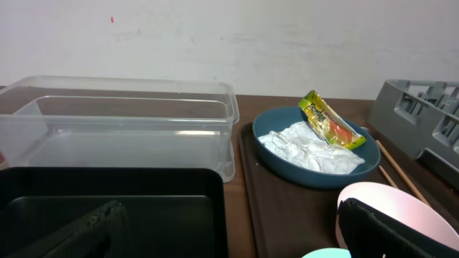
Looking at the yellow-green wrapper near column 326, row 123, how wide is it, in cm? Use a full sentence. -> The width across the yellow-green wrapper near column 326, row 123 works out to 5 centimetres.
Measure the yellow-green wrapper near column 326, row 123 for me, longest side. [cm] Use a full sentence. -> The longest measurement of the yellow-green wrapper near column 326, row 123 is around 13 centimetres.
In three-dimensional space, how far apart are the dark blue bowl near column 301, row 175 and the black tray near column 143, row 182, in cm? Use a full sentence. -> From the dark blue bowl near column 301, row 175 to the black tray near column 143, row 182 it is 21 centimetres.
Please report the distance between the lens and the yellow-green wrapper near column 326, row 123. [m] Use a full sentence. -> The yellow-green wrapper near column 326, row 123 appears at a camera distance of 0.44 metres.
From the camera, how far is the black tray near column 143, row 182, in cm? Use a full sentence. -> The distance from the camera to the black tray near column 143, row 182 is 30 centimetres.
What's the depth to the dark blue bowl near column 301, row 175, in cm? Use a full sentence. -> Relative to the camera, the dark blue bowl near column 301, row 175 sits at a depth of 32 centimetres.
